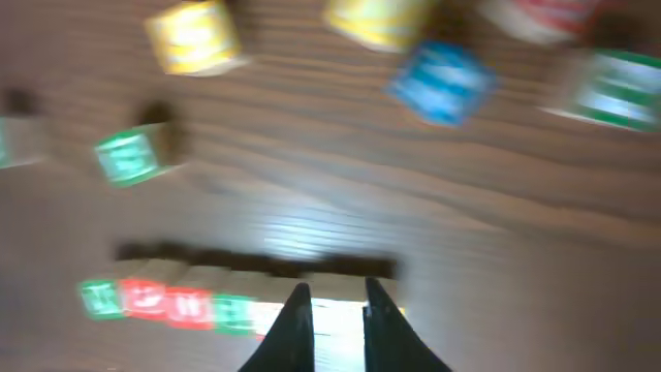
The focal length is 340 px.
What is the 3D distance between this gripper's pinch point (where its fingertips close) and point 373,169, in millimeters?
123

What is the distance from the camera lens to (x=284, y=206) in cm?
22.3

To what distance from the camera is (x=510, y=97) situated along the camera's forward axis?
183 millimetres

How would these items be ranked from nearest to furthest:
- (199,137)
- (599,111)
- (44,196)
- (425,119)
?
(599,111)
(425,119)
(199,137)
(44,196)

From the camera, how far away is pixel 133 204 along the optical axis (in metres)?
0.24

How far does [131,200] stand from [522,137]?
10.25 inches

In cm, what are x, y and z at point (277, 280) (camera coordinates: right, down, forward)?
(-3.4, 6.6, 23.1)

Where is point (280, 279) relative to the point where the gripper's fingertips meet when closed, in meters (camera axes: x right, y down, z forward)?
(-0.032, 0.031, 0.138)

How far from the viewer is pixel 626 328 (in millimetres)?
206

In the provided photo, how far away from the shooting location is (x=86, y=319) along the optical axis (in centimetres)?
28.1

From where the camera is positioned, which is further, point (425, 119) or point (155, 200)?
point (155, 200)

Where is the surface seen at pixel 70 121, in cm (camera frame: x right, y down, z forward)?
(-18.0, -4.4, 23.3)

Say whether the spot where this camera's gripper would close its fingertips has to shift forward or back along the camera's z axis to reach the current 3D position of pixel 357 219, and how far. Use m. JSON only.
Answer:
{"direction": "forward", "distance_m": 0.122}

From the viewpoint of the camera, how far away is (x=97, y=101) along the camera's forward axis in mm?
225

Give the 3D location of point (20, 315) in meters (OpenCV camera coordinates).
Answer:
(-0.270, 0.116, 0.292)

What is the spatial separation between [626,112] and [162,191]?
268 mm

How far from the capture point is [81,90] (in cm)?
22.5

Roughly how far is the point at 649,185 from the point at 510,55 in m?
0.11

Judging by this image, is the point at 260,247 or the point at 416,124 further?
the point at 260,247

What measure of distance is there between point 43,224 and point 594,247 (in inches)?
15.24

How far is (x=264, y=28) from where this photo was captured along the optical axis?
0.640ft

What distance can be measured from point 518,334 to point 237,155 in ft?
0.72

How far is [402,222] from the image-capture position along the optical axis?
0.21m

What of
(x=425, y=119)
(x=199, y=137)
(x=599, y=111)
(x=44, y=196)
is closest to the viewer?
(x=599, y=111)

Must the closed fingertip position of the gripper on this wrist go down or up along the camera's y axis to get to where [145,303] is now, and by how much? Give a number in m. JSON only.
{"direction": "down", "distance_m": 0.046}

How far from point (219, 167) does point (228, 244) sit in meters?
0.06

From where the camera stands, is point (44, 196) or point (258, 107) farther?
point (44, 196)
